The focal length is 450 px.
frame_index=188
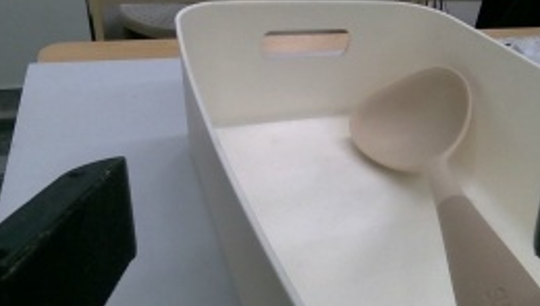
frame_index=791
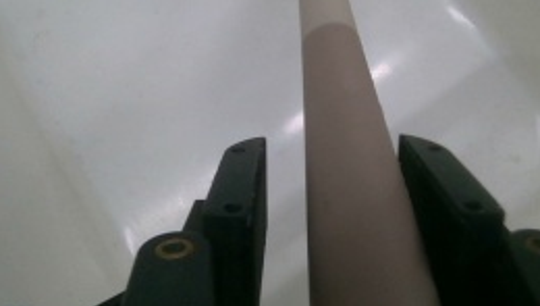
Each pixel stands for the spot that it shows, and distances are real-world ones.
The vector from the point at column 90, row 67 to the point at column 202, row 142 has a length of 2.1 inches.
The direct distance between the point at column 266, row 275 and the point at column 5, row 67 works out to 4.9 inches.
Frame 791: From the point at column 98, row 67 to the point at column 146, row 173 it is 1.8 inches.
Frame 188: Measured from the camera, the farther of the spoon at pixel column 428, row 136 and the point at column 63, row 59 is the point at column 63, row 59.
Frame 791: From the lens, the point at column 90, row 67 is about 6.9 inches away.
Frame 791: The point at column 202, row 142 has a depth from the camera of 6.8 inches.
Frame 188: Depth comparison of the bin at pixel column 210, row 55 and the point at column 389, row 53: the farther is the point at column 389, row 53.
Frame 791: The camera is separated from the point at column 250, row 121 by 6.9 inches.
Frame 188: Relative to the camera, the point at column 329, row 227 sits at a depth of 10.4 inches.
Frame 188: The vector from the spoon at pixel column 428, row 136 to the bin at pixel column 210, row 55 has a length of 6.3 inches.
